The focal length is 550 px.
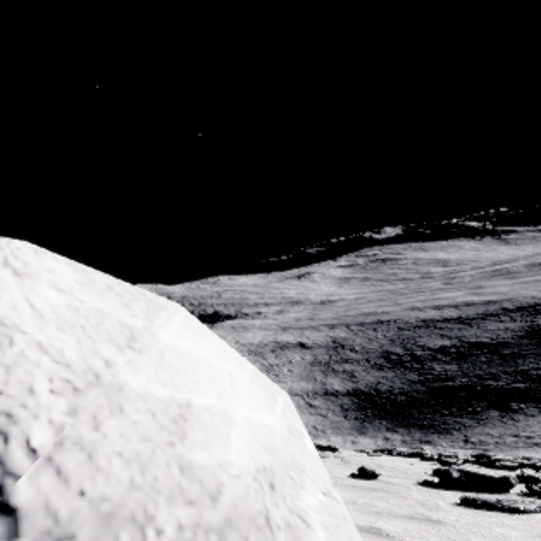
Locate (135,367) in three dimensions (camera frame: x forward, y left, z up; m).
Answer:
(1.80, 0.46, -0.34)

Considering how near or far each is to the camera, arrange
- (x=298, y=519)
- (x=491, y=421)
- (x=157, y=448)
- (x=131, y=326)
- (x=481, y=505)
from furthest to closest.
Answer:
(x=491, y=421), (x=481, y=505), (x=131, y=326), (x=298, y=519), (x=157, y=448)

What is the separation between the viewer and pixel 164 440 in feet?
5.22

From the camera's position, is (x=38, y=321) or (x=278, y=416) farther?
(x=278, y=416)

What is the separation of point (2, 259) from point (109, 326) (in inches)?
19.2

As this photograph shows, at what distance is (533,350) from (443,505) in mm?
79812

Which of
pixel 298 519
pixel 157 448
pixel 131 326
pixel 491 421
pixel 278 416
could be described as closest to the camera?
pixel 157 448

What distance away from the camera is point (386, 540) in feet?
17.5

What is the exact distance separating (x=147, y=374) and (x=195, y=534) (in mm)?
593

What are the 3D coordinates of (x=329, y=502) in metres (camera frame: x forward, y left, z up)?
(1.96, -0.21, -0.85)

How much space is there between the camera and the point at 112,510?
1.29m

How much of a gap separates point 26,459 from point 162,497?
0.37 metres

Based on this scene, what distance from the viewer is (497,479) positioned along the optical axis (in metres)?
9.24

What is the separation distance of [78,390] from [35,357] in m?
0.18

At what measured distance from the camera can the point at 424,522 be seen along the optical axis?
20.5 ft

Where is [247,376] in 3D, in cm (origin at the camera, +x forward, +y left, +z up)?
(222, 10, -44)

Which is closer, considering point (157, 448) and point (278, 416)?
point (157, 448)

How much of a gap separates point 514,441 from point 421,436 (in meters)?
11.2

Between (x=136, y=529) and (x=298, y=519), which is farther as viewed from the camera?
(x=298, y=519)

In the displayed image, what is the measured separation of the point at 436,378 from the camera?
257 feet

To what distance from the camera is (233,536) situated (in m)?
1.43

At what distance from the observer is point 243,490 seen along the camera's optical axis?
160 centimetres

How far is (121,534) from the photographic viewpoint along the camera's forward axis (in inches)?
49.2
